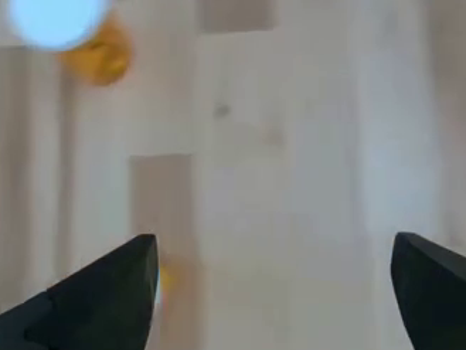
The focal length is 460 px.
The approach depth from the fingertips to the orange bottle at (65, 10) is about 13.1 cm.
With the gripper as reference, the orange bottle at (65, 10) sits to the left.
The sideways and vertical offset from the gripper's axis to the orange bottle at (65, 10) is 9.0 cm left and 5.3 cm up.
